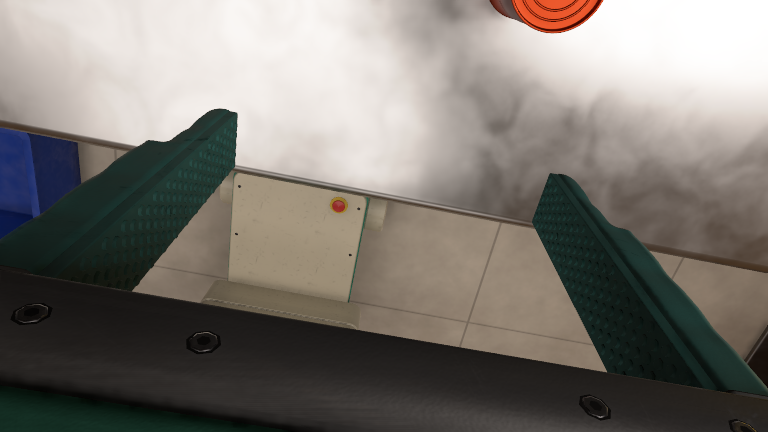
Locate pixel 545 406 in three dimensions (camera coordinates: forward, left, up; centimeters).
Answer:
(7.3, -2.4, -2.8)

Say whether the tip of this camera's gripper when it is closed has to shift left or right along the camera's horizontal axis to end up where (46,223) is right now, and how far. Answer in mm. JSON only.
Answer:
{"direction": "left", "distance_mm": 76}

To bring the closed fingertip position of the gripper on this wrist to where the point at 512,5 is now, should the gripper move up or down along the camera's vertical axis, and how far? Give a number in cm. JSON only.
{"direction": "up", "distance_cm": 12.8}

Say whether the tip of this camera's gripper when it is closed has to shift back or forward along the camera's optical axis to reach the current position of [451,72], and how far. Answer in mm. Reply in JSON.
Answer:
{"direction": "forward", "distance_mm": 275}

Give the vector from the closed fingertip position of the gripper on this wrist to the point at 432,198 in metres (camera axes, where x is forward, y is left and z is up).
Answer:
(0.335, -0.050, 0.000)

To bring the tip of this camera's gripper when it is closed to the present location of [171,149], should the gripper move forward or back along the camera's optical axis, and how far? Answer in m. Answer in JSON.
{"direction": "back", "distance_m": 0.055}

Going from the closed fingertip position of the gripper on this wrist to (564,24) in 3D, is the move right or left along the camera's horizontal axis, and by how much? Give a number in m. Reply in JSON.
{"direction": "right", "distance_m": 0.125}

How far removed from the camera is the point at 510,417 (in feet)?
0.228

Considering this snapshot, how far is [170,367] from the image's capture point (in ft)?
0.216

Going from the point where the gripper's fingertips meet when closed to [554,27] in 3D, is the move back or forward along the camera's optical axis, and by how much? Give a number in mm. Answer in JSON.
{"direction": "forward", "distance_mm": 146}

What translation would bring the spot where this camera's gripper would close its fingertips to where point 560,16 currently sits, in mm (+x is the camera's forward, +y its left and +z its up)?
(142, -122, 121)

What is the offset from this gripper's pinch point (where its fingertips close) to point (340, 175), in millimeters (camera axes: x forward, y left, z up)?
(327, 50, 24)

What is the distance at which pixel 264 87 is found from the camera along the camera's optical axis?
496 mm

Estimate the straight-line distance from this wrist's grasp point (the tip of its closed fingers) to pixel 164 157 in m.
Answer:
0.091

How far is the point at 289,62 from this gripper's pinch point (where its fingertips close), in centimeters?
32.1

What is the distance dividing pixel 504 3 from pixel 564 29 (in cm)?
5.7

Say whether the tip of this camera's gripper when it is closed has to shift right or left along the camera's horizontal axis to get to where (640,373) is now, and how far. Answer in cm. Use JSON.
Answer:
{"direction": "right", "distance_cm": 6.0}

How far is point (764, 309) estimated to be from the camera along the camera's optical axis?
1650 millimetres
